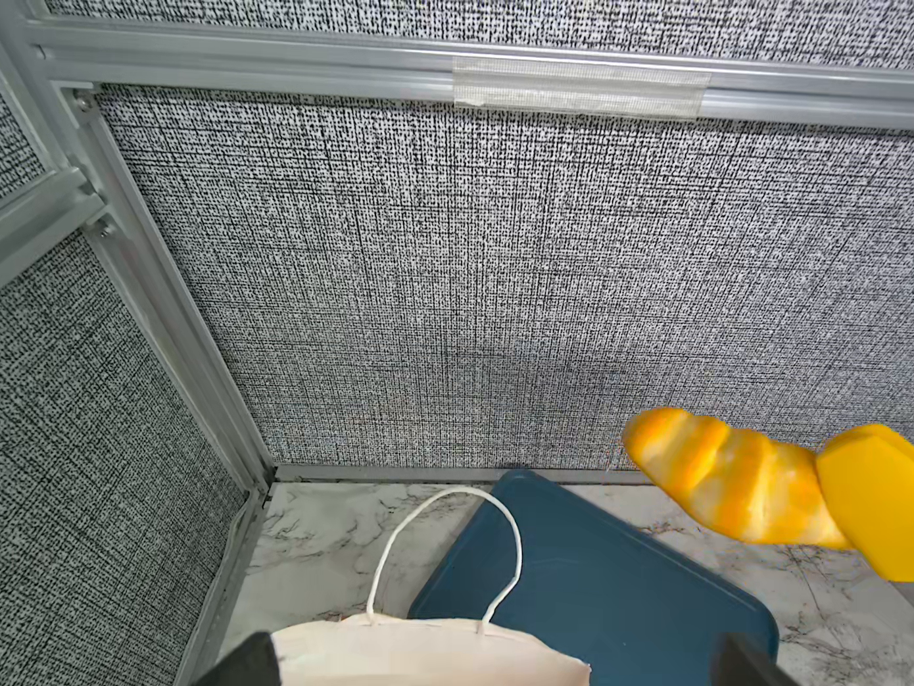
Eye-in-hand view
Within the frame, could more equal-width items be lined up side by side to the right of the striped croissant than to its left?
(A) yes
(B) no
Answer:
B
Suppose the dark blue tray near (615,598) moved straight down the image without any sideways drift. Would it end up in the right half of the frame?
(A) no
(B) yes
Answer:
B
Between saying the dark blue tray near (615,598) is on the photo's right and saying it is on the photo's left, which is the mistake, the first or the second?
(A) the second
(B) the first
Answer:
A
